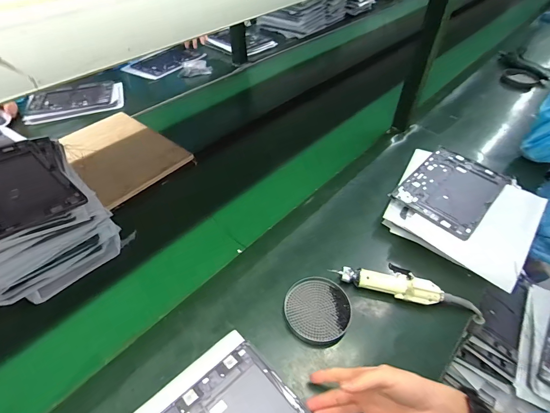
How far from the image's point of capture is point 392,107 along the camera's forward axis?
879mm

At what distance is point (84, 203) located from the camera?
0.542m

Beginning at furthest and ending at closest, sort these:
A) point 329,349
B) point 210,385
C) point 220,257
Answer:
point 220,257, point 329,349, point 210,385

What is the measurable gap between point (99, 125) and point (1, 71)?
2.570 ft

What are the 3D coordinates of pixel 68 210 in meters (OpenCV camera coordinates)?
(-0.335, 0.007, 0.523)

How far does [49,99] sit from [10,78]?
1.005 metres

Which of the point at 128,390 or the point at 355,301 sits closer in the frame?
the point at 128,390

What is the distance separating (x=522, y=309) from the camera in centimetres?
75.2

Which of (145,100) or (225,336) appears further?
(145,100)

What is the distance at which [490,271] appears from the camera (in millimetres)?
562

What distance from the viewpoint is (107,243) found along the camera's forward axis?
63.1cm

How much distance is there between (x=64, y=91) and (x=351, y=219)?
104.9 cm

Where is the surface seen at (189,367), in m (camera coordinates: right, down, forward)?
(-0.129, 0.243, 0.489)

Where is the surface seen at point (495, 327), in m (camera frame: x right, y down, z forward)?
(0.485, 0.266, 0.711)

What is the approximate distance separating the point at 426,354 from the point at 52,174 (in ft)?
2.332

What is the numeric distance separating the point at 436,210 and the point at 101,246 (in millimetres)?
675

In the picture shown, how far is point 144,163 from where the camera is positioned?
80.4 centimetres

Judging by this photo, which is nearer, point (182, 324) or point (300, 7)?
point (182, 324)

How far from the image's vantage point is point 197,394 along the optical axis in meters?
0.458

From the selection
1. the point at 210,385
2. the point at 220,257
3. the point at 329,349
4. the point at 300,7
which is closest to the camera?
the point at 210,385

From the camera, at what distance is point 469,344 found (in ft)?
2.273

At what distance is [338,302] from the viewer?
0.565 metres

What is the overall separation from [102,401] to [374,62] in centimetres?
126.1
